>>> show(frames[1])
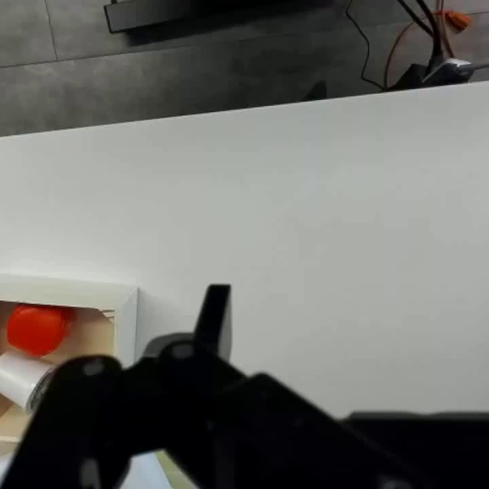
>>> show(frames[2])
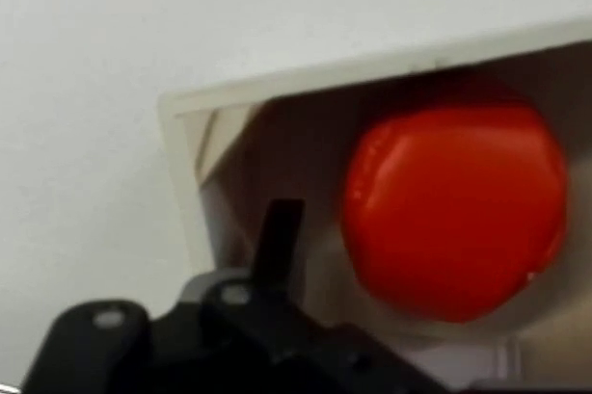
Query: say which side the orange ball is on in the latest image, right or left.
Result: right
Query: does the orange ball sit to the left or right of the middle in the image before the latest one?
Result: left
